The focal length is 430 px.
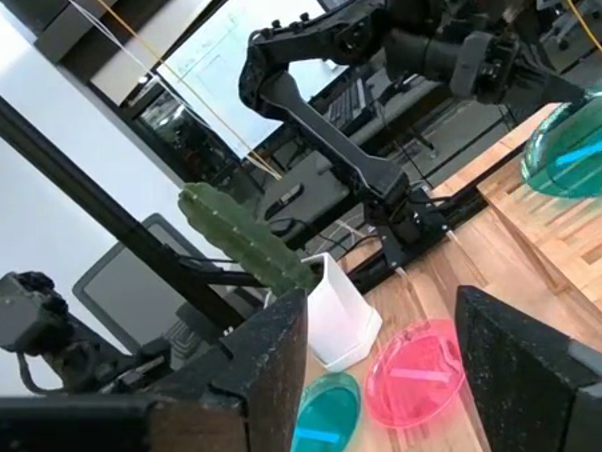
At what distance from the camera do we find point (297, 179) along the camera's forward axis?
1523 millimetres

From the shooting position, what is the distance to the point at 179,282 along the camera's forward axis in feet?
2.565

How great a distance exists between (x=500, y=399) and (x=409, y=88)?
3.494 feet

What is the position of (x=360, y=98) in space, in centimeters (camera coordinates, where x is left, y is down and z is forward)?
(-16.5, -35.2, 118.1)

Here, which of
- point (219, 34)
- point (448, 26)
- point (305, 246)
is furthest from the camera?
point (219, 34)

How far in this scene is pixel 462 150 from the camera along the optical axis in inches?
117.08

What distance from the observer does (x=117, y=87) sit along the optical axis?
11.908ft

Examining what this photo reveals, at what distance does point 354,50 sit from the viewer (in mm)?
495

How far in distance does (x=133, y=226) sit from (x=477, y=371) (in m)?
0.731

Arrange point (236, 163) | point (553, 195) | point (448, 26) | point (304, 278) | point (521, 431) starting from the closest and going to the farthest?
point (521, 431)
point (553, 195)
point (448, 26)
point (304, 278)
point (236, 163)

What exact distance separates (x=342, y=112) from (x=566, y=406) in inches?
47.36

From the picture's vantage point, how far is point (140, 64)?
3.505 metres

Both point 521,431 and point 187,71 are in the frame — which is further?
point 187,71

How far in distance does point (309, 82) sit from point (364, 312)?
2.875 meters

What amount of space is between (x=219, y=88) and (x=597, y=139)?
3354mm

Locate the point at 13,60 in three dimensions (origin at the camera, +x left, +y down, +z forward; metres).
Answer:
(2.048, -1.184, 3.293)

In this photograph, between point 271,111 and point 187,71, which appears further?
point 187,71

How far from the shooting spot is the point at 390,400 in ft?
1.789

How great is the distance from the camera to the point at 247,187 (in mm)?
3722

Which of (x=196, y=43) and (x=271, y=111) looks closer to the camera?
(x=271, y=111)

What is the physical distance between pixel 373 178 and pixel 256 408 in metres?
0.647

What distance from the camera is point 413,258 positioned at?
74.6 cm

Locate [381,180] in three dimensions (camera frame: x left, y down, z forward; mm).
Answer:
(-131, -73, 689)
